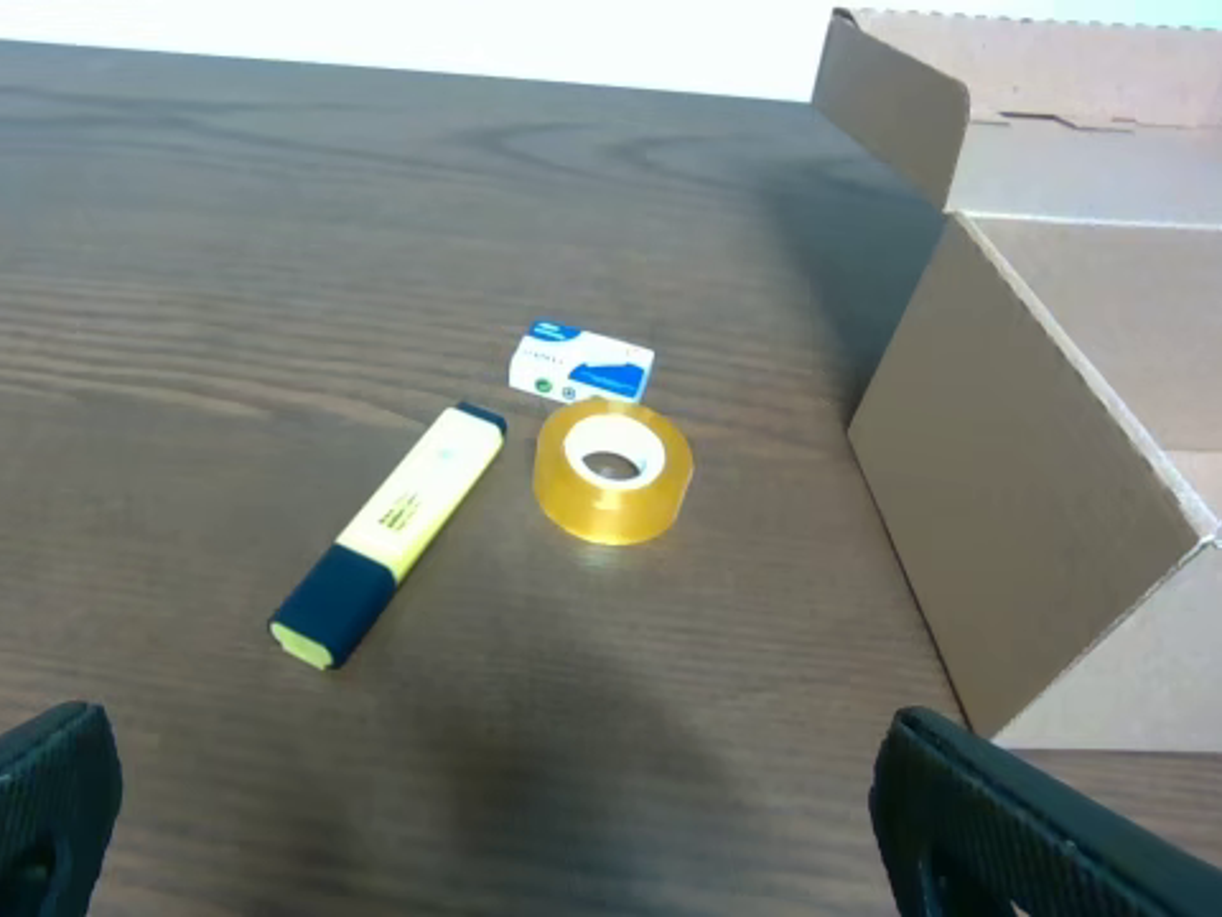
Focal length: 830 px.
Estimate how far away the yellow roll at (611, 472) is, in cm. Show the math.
Real span ~ 5.4 cm
Endpoints: (534, 460), (688, 485)
Span in the image = sqrt((688 - 534)**2 + (485 - 460)**2) = 156 px
Distance = focal length * real span / span in the image = 830 * 5.4 / 156 = 28.7 cm
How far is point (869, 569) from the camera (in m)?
0.287
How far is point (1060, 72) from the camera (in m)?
0.354
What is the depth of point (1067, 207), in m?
0.269
